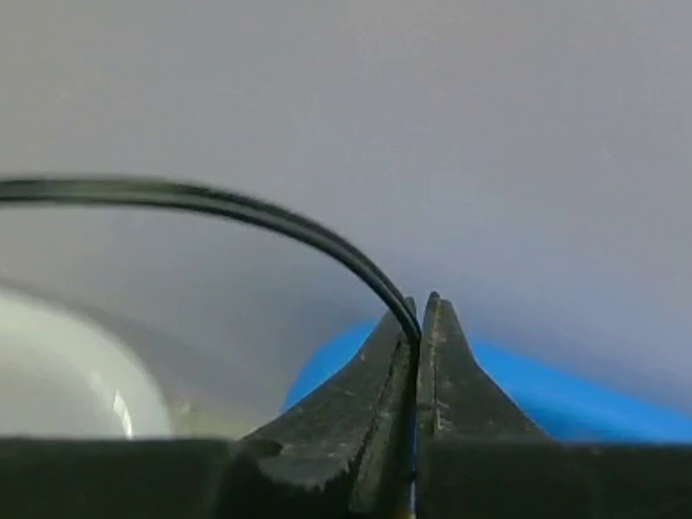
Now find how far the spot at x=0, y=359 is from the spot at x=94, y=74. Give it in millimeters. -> 65
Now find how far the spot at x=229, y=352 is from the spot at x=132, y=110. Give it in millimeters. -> 106
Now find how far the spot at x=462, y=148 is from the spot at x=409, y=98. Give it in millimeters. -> 20
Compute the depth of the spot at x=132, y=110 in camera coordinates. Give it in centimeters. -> 17.0
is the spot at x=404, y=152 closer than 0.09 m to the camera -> no
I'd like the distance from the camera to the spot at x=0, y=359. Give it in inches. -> 6.5
